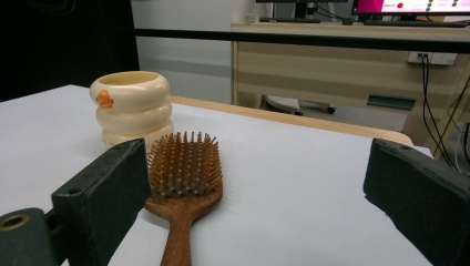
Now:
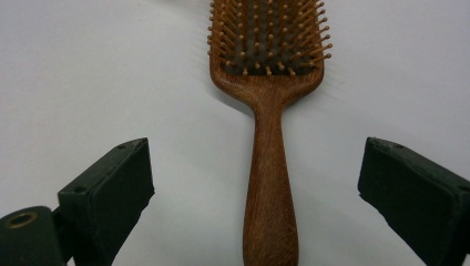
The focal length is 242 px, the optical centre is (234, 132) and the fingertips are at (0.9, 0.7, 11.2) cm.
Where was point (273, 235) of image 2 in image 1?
out of view
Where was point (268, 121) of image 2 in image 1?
[178, 225]
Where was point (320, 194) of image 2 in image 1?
out of view
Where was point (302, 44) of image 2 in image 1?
[210, 179]
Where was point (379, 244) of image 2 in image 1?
out of view
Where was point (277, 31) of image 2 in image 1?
[194, 171]
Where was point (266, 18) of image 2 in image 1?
[187, 164]
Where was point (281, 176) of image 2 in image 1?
[183, 261]
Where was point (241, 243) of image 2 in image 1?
out of view
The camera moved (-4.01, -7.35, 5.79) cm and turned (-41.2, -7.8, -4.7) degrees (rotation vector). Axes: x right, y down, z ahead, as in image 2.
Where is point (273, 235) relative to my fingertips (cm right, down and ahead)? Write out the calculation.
Same point in image 1: out of view, so can't triangulate
Depth ~ 12.7 cm
Right of the camera = (x - centre x) * depth / focal length = (273 - 234) * 12.7 / 242 = 2.0 cm
Down from the camera = (y - centre y) * depth / focal length = (235 - 132) * 12.7 / 242 = 5.4 cm
From the fingertips = (right, down, depth) - fingertips = (2.0, 5.4, 12.7) - (0.9, 0.7, 11.2) = (1.1, 4.7, 1.5) cm
Is that point where the fingertips would close? no
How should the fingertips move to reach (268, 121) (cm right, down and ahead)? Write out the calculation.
Same point in image 1: (178, 225)
Lens distortion: small
With the camera's turn undone = (178, 225) rotated by (41.2, 7.8, 4.7) degrees = (213, 39)
Disparity in y = 39 - 121 = -82 px
Pixels from centre = 39 - 132 = -93 px
Depth = (focal length * move down - pixels from centre * move ahead) / disparity = (242 * (-7.35) - (-93) * 5.79) / (-82) = (-1778.7 - (-538.47)) / (-82) = -1240.23 / (-82) = 15.1 cm
Right of the camera = (x - centre x) * depth / focal length = (268 - 234) * 15.1 / 242 = 2.1 cm
Down from the camera = (y - centre y) * depth / focal length = (121 - 132) * 15.1 / 242 = -0.7 cm
From the fingertips = (right, down, depth) - fingertips = (2.1, -0.7, 15.1) - (0.9, 0.7, 11.2) = (1.2, -1.4, 3.9) cm
Is that point where the fingertips would close? no
